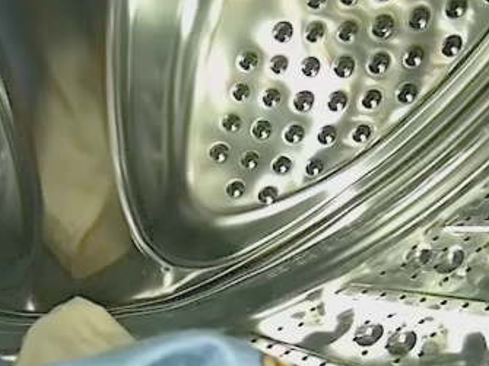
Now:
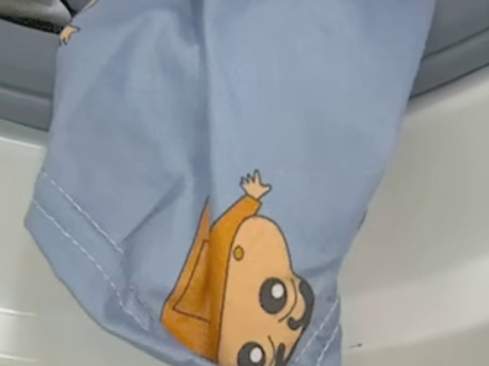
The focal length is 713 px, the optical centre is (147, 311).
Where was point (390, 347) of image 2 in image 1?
out of view
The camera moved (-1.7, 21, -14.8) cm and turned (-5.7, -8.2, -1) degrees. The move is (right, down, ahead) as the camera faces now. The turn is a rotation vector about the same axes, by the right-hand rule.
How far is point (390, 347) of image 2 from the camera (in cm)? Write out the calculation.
Match in image 1: out of view, so can't triangulate
Estimated depth ≈ 23.7 cm
